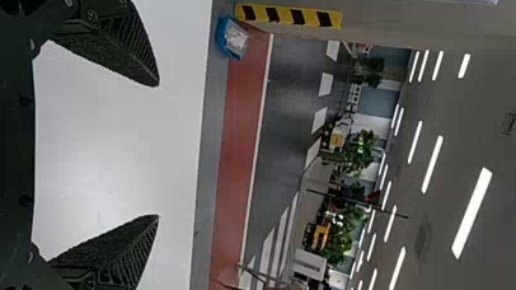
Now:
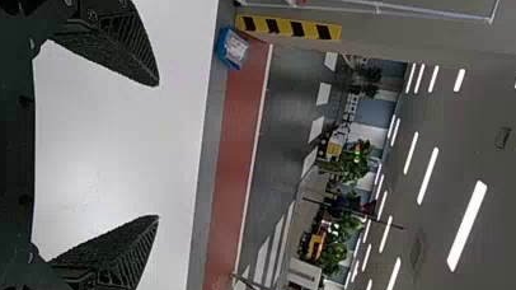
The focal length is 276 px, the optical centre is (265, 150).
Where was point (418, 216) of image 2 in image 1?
[423, 205]
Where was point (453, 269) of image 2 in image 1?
[457, 257]
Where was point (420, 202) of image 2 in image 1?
[424, 192]
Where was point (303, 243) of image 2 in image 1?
[307, 234]
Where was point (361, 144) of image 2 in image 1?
[365, 134]
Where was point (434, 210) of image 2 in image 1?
[438, 199]
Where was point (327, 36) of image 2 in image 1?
[328, 23]
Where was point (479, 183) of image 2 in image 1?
[484, 170]
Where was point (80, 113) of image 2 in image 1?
[77, 91]
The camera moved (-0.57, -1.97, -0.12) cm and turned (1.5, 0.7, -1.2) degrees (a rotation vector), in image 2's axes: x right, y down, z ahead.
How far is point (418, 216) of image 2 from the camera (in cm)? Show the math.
Match in image 1: (423, 205)
Lens distortion: small
With the camera's turn undone = (423, 205) rotated by (-1.5, -0.7, 1.2) degrees = (418, 215)
Shift in y = 215 − 216 = -1 px, too small to triangulate
Depth ≈ 570.5 cm
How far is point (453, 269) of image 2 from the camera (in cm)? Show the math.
Match in image 1: (457, 257)
Lens distortion: small
With the camera's turn undone = (457, 257) rotated by (-1.5, -0.7, 1.2) degrees = (452, 268)
Shift in x = 452 − 453 = -1 px, too small to triangulate
Depth ≈ 359.3 cm
